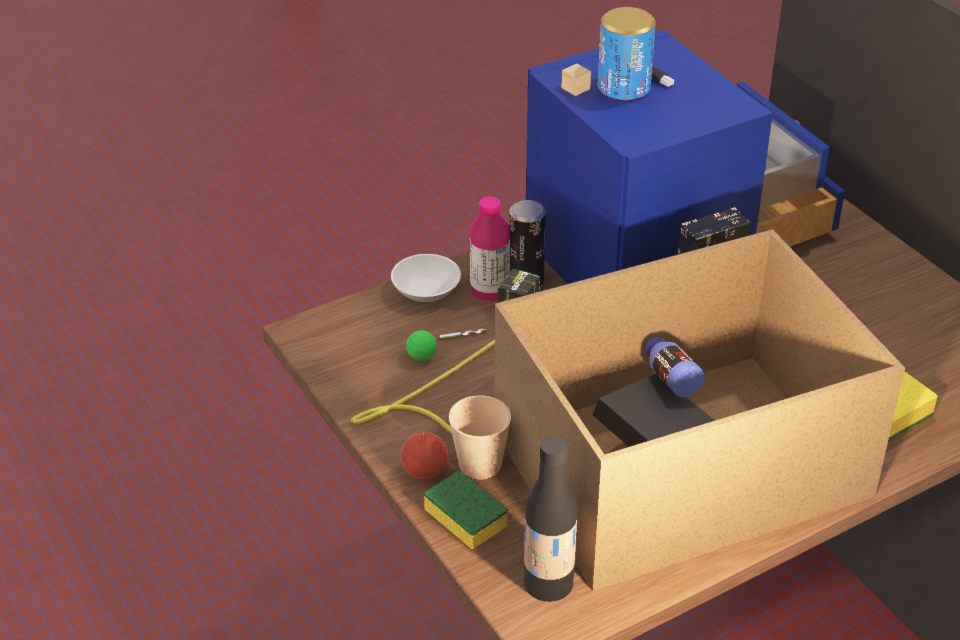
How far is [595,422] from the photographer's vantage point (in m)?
2.05

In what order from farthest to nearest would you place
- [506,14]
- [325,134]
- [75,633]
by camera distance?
[506,14]
[325,134]
[75,633]

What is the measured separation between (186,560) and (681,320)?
1215 mm

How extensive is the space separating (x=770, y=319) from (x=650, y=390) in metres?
0.22

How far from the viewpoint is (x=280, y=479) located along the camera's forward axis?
2.99 metres

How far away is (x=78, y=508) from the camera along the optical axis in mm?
2930

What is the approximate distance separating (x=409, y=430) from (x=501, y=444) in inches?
6.33

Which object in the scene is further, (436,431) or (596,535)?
(436,431)

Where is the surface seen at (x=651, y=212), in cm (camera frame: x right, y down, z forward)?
(23.4, -14.7, 208.4)

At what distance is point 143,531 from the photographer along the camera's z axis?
2884mm

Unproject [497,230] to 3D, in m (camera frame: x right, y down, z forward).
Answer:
(0.025, -0.128, 2.184)

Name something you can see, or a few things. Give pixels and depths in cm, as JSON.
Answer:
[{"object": "can", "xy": [626, 53], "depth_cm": 206.3}, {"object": "cup", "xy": [480, 434], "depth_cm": 199.9}]

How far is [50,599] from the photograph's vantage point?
275.8 cm

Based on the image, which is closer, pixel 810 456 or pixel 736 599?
pixel 810 456

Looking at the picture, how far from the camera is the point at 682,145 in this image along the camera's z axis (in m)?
2.04

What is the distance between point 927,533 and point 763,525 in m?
0.79

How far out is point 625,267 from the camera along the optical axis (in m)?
2.12

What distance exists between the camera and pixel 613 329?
2.00 m
